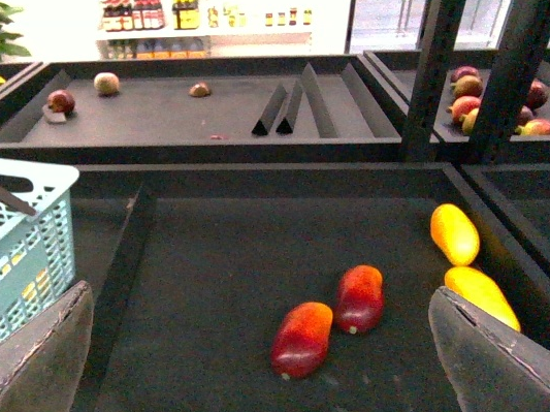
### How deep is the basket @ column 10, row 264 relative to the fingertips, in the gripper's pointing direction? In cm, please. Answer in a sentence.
Only counting the approach direction, the basket @ column 10, row 264 is forward of the fingertip plane by 28.9 cm.

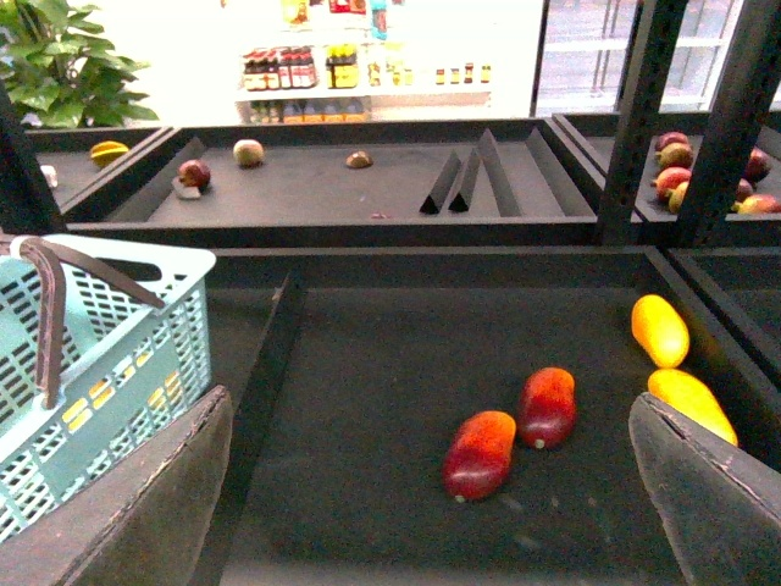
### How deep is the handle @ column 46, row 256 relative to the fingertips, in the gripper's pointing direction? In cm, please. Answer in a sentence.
Only counting the approach direction, the handle @ column 46, row 256 is forward of the fingertip plane by 24.2 cm.

